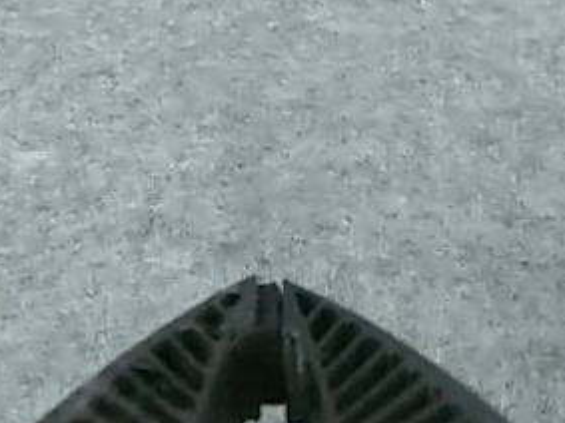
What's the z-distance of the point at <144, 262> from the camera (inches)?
12.4
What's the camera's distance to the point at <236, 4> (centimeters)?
36.3
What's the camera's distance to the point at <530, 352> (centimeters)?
28.9
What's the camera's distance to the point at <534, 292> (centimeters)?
29.8
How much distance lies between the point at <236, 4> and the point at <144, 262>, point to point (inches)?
4.5
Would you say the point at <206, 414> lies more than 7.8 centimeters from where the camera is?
yes
